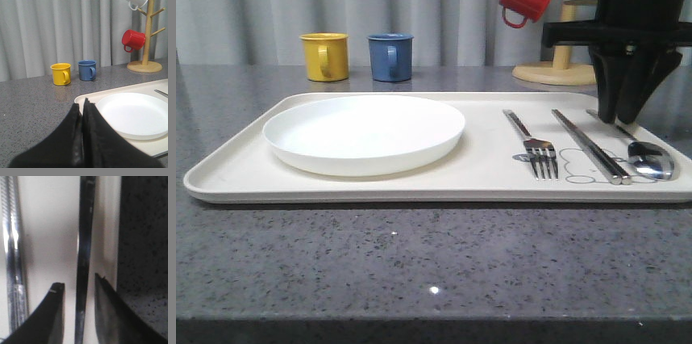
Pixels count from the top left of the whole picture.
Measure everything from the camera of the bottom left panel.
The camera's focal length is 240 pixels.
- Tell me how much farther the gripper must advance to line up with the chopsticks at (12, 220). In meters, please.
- I'd say 0.028 m.
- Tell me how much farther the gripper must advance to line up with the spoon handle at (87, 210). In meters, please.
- I'd say 0.028 m.
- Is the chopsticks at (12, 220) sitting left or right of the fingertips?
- For the chopsticks at (12, 220), it's left.
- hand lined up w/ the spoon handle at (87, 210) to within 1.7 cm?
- No
